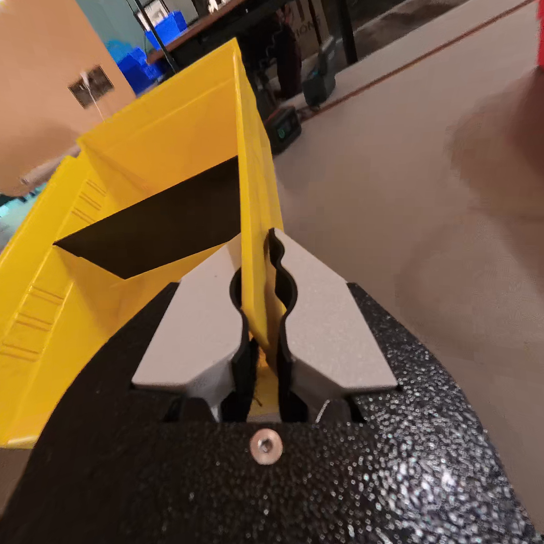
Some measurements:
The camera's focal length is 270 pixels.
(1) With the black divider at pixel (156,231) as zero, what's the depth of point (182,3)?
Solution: Point (182,3) is 99.8 inches farther back.
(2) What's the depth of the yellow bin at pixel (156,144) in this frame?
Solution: It's about 11.8 inches away.
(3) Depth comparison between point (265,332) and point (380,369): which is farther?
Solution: point (265,332)
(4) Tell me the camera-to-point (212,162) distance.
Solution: Point (212,162) sits about 12.6 inches away.
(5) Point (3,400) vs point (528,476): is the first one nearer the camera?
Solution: No
